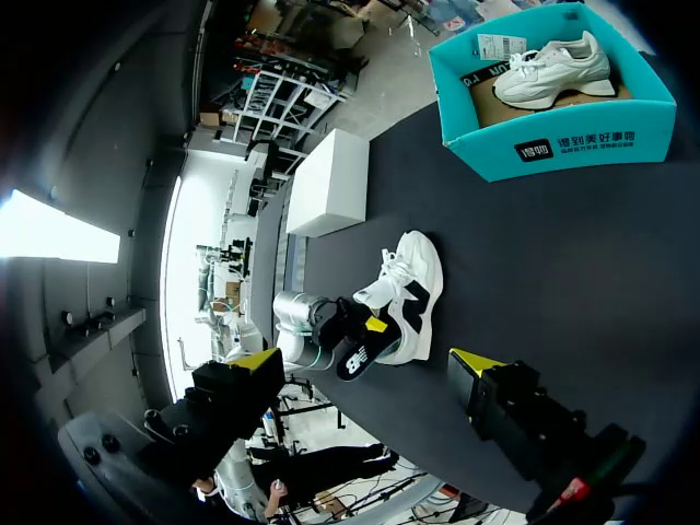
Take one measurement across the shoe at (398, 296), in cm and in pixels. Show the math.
Physical span ≈ 15.0 cm
Edge pixels: (361, 289), (433, 304)
Span in pixels = √((433 − 361)² + (304 − 289)²) = 74 px
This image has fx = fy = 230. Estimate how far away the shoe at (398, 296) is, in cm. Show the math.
Distance from the camera = focal length × physical span / span in pixels = 230 × 15.0 / 74 = 46.6 cm
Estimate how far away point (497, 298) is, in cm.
36.3
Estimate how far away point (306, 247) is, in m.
1.09
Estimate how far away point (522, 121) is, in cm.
19.4
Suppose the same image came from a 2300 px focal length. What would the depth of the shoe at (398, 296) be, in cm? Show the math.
Distance from the camera = focal length × physical span / span in pixels = 2300 × 15.0 / 74 = 466.2 cm
